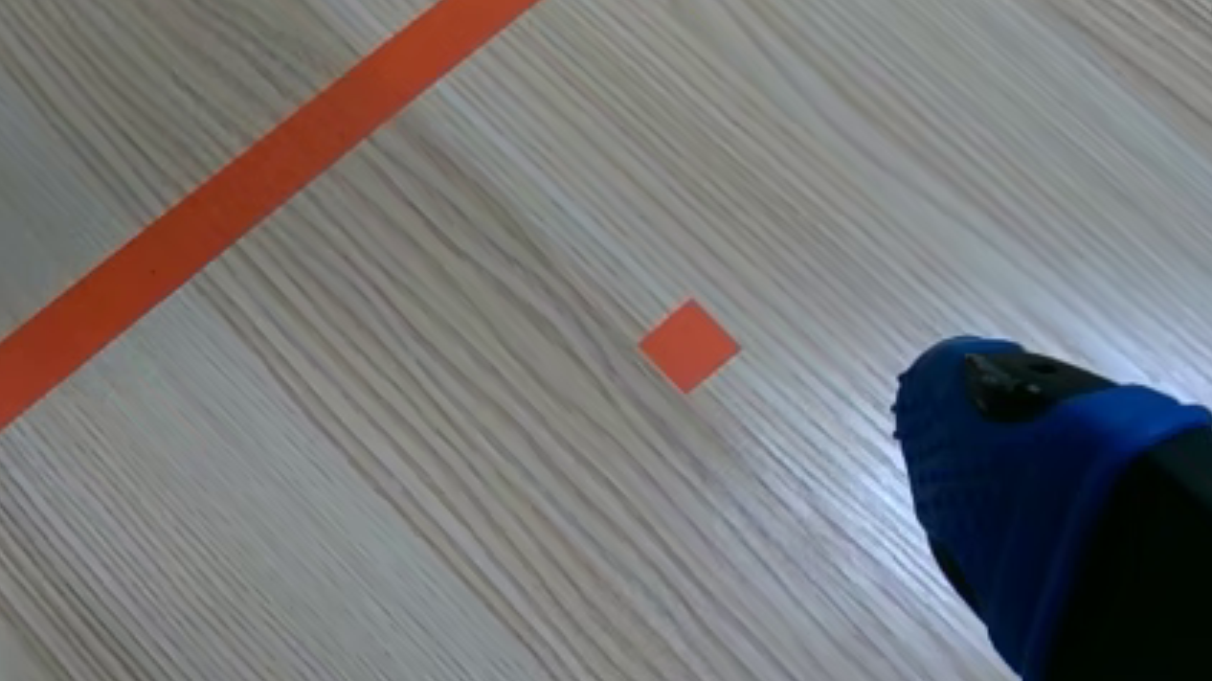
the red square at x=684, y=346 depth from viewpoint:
29.9 centimetres
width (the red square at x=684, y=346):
2.0 centimetres
